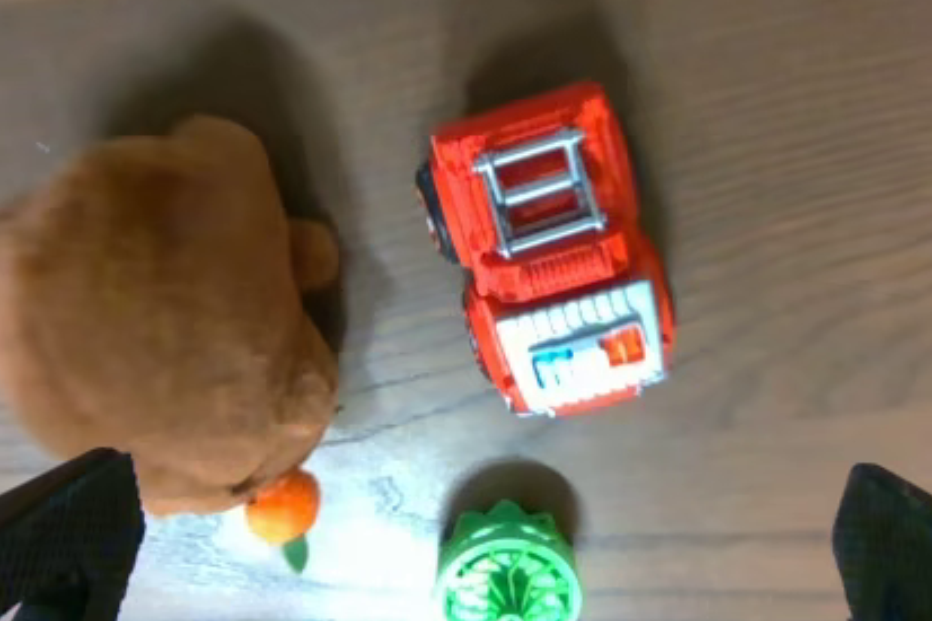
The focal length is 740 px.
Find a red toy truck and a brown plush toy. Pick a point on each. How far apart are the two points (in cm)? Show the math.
Red toy truck: pixel (524, 175), depth ~ 18.7 cm
Brown plush toy: pixel (138, 274), depth ~ 17.1 cm
Offset in the image plane ~ 9.5 cm
Depth offset = 18.7 - 17.1 = 1.6 cm
Distance = sqrt(offset in the image plane**2 + depth offset**2) = sqrt(9.5**2 + 1.6**2) = 9.6 cm
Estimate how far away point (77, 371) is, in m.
0.167
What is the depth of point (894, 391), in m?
0.262
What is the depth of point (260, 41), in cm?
23.0
